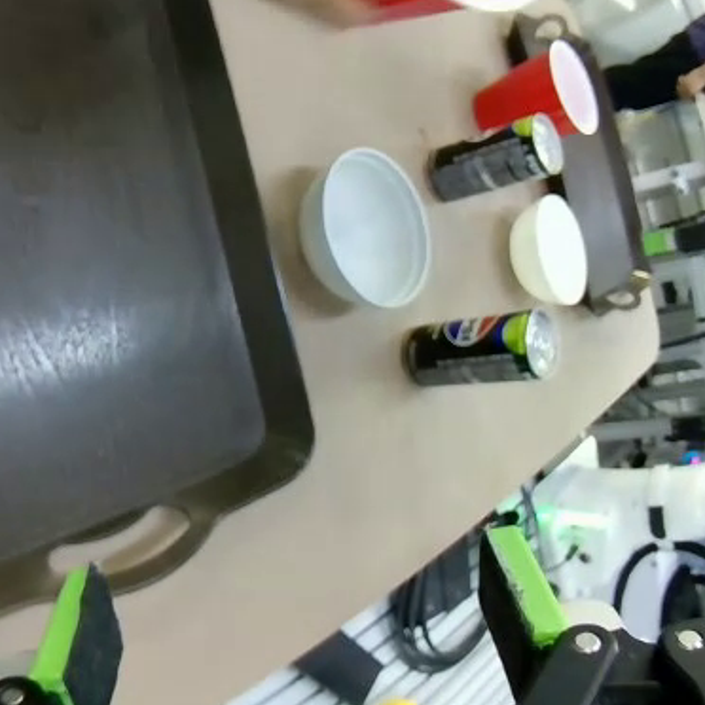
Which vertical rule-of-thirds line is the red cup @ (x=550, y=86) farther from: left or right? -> left
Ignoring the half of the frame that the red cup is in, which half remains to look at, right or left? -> left
